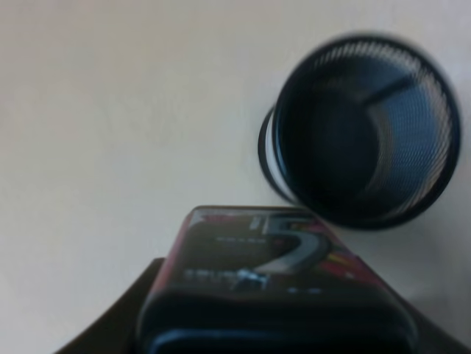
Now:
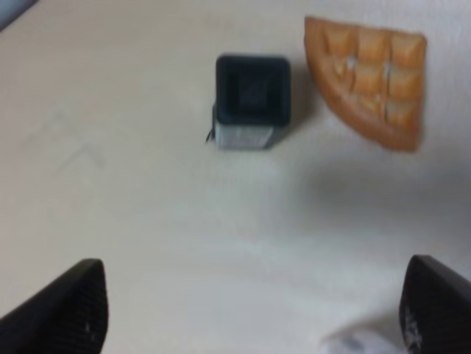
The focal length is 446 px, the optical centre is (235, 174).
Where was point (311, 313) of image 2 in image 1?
out of view
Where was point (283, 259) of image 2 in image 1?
out of view
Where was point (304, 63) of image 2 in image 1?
out of view
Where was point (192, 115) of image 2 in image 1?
out of view
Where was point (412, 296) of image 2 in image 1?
on the gripper
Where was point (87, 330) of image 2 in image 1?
on the gripper
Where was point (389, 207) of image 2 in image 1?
out of view
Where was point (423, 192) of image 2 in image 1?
out of view
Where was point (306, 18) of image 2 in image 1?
out of view
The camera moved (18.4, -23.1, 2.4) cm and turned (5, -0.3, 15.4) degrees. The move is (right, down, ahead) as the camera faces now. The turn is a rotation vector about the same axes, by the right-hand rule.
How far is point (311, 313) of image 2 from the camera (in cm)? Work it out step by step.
Match in image 1: out of view, so can't triangulate
Depth: about 31.4 cm
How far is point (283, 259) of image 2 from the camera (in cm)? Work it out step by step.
Match in image 1: out of view, so can't triangulate
Depth: about 31.7 cm
